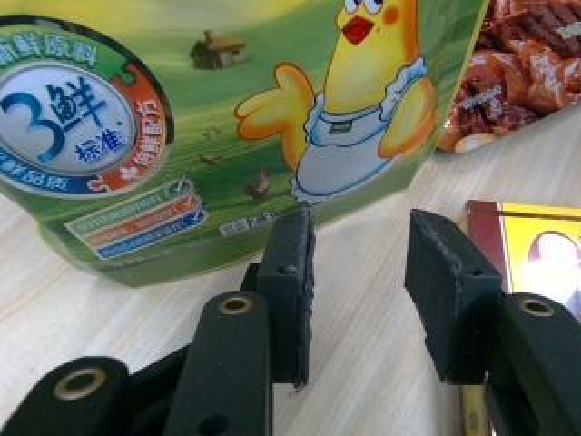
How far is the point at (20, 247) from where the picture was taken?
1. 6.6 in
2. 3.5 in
1.
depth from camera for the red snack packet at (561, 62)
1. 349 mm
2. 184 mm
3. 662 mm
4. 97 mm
2.
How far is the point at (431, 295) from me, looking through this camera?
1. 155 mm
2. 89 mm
2.
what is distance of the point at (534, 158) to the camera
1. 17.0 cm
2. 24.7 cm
1.
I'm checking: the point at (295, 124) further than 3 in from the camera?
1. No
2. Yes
2.
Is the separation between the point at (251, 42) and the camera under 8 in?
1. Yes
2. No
1.
